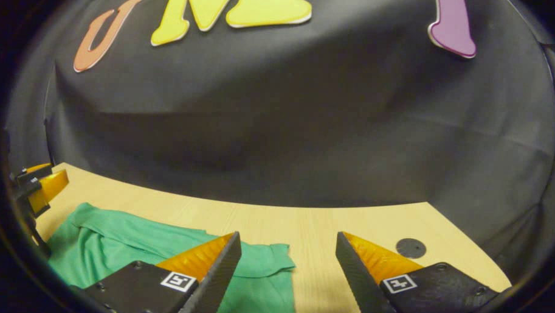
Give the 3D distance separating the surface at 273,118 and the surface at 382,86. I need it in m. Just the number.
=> 0.188
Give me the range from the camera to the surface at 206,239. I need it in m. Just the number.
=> 0.242
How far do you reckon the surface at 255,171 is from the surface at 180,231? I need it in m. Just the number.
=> 0.183
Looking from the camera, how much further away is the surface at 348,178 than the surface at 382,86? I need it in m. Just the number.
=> 0.082
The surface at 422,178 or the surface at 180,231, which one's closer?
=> surface at 180,231
